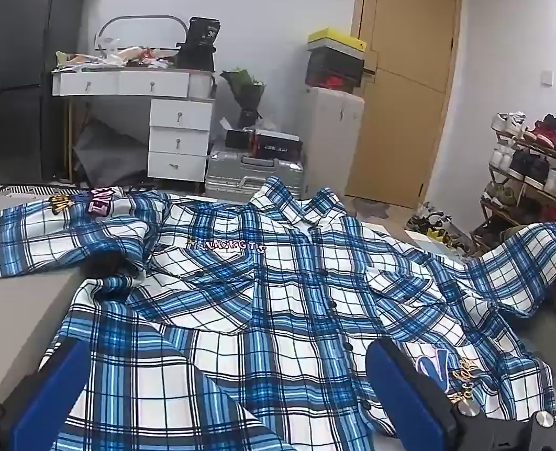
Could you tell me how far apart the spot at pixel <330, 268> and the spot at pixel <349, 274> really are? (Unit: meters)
0.031 m

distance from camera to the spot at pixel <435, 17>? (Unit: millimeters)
1842 mm

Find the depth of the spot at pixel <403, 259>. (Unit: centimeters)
52.0 cm

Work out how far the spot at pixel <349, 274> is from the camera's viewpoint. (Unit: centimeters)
46.9 cm

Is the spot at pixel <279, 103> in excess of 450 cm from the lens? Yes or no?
no

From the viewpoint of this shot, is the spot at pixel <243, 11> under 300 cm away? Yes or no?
yes

